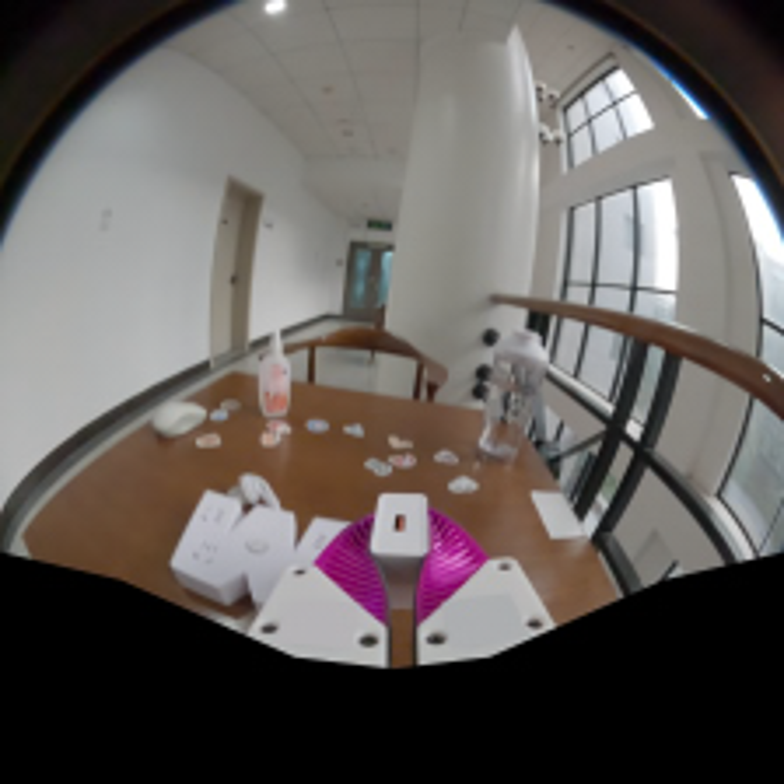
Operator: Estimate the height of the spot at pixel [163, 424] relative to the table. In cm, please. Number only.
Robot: 2.6
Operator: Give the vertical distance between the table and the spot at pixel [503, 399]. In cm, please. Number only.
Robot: 10.9
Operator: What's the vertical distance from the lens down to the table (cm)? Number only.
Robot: 23.8
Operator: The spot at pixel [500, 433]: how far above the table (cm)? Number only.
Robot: 5.5
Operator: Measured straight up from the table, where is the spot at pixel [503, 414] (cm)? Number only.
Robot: 8.6
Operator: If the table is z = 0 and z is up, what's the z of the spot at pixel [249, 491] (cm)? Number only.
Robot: 2.8
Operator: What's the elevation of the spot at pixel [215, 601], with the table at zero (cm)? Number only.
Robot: 0.0
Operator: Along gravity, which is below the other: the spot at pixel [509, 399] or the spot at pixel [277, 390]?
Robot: spot at pixel [277, 390]
